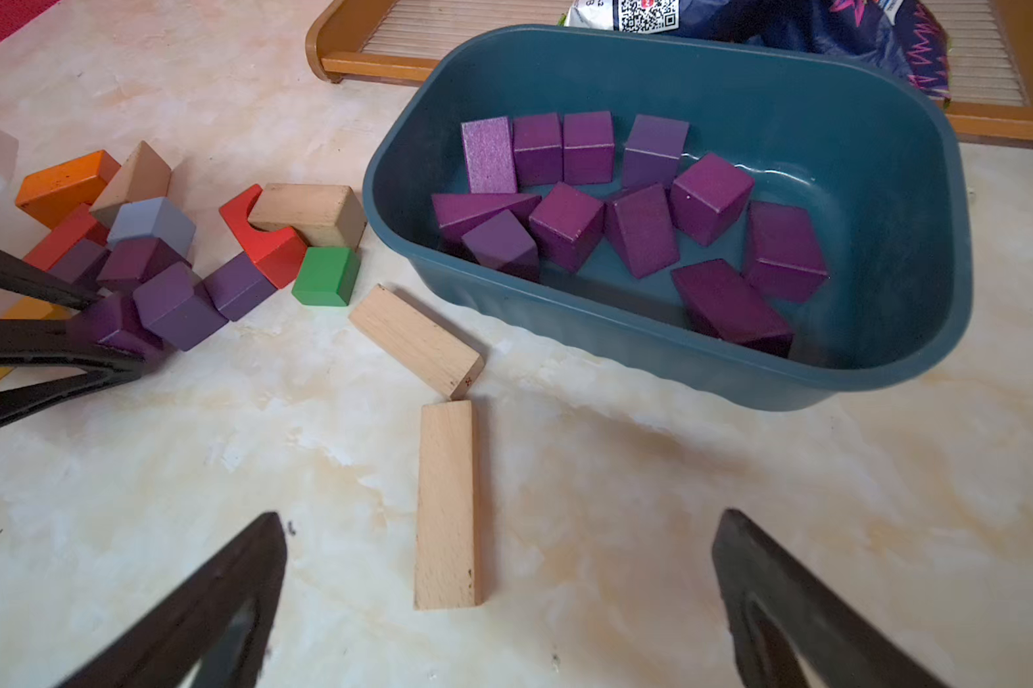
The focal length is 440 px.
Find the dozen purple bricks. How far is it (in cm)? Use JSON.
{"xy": [568, 223], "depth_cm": 22.9}
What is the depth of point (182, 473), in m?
0.224
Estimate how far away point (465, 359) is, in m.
0.219
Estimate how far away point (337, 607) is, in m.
0.185
